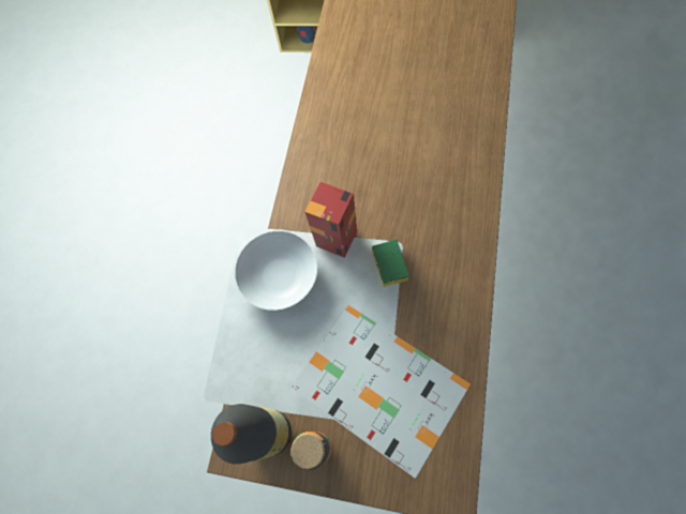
the depth at the jar @ (x=311, y=450)? Round it. Tell me briefly. It's 82 centimetres away.
Please determine how far apart the bowl @ (x=276, y=270) and the spot at pixel (x=386, y=397) are. Round it. Tell me briefly. That's roughly 36 centimetres.
How far does the bowl @ (x=276, y=270) lie from the point of view of this shot? Round it. Tell me briefly. I'd estimate 107 centimetres.
What depth would a depth sensor at the camera report for the bottle @ (x=249, y=434)? Round it. Tell me briefly. Around 70 centimetres.
How distant is the jar @ (x=311, y=450) from the bottle @ (x=249, y=434)? Round it. Tell me briefly. The distance is about 16 centimetres.
Report the depth value at the spot at pixel (x=172, y=482). Round it. Tell me briefly. About 159 centimetres from the camera.
